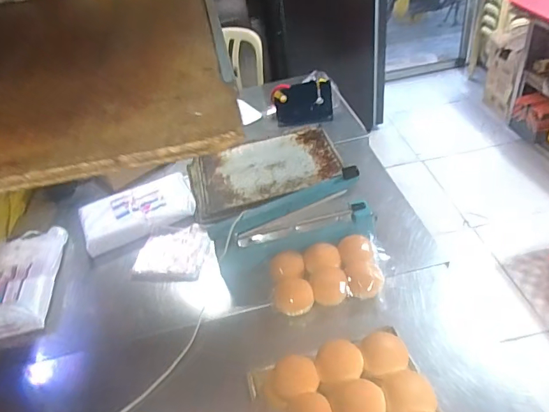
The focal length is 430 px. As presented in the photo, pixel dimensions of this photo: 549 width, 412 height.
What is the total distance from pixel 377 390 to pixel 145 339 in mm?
592

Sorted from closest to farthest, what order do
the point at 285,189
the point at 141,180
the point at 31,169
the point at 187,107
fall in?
the point at 31,169 < the point at 187,107 < the point at 285,189 < the point at 141,180

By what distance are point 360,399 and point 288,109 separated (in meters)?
1.123

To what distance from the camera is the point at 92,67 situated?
334mm

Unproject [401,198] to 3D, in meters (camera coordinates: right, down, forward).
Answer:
(0.371, -0.021, 1.243)

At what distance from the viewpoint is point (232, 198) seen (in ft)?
4.258

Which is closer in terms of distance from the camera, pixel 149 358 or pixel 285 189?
pixel 149 358

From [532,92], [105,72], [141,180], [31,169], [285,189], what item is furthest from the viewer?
[532,92]

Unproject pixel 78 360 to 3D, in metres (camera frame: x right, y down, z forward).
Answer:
(-0.477, 0.377, 1.038)

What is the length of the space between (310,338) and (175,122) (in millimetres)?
797

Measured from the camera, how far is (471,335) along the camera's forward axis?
5.669ft

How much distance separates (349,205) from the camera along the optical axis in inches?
43.28

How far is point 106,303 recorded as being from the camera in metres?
1.131

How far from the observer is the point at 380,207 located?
1251 millimetres

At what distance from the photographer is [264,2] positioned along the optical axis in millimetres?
2301

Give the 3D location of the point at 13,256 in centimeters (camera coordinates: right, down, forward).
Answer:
(-73.5, 14.1, 120.0)

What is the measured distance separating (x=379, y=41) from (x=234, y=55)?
2.960 ft

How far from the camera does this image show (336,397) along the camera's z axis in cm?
76.7

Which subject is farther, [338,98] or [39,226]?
[338,98]

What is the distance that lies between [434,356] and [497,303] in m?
1.105

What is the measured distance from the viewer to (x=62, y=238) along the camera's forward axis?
1242 millimetres

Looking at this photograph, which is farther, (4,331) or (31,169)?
(4,331)

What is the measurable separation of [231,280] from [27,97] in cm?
83.0
